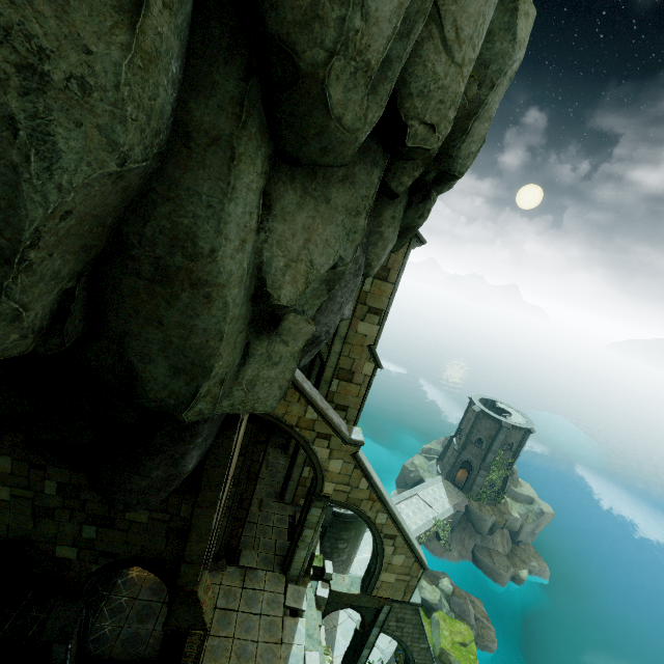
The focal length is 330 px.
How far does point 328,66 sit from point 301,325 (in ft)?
12.4

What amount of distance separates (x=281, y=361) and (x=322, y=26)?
15.7 ft

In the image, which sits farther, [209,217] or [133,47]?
[209,217]

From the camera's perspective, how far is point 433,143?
531 cm

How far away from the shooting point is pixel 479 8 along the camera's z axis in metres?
4.45

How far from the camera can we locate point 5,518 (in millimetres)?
8258

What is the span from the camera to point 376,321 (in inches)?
631

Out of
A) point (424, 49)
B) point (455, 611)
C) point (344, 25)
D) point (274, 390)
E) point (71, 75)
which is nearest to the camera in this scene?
point (71, 75)

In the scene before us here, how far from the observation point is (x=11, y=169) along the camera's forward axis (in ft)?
8.20

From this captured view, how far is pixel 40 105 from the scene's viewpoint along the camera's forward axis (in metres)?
2.41

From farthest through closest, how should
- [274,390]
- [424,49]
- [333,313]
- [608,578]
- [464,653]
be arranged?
[608,578] > [464,653] > [333,313] > [274,390] > [424,49]

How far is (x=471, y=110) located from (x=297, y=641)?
17862 millimetres

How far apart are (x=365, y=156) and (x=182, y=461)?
6.99 m

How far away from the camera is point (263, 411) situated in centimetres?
659

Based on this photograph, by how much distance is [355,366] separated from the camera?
16.6 metres

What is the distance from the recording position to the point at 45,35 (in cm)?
230

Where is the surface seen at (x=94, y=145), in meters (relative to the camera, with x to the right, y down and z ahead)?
(-1.93, -1.52, 2.70)

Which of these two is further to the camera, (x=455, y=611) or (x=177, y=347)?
(x=455, y=611)

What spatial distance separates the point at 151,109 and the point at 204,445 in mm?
6609

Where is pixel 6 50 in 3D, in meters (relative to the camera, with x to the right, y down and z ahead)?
(-2.18, -1.89, 2.23)

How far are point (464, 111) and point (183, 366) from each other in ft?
24.7

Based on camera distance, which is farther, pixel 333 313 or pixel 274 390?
pixel 333 313

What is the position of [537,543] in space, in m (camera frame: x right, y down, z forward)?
(33.69, 34.54, 54.31)
